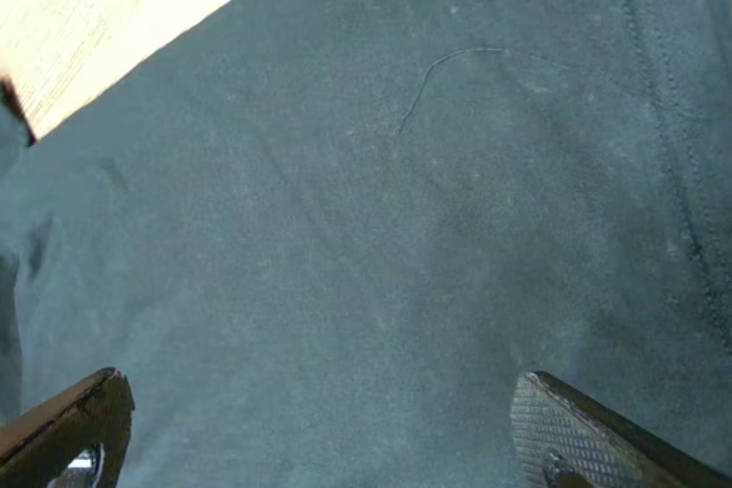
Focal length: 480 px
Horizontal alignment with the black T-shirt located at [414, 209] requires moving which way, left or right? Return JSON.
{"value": "right"}
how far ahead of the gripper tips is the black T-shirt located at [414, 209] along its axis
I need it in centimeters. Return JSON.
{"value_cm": 11.2}
